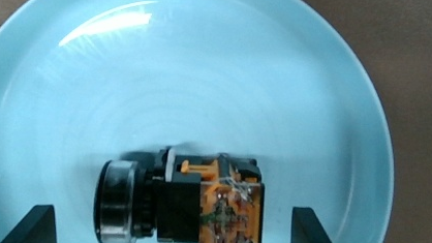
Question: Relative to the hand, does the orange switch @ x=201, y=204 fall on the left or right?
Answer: right

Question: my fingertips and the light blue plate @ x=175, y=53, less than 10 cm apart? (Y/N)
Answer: Y

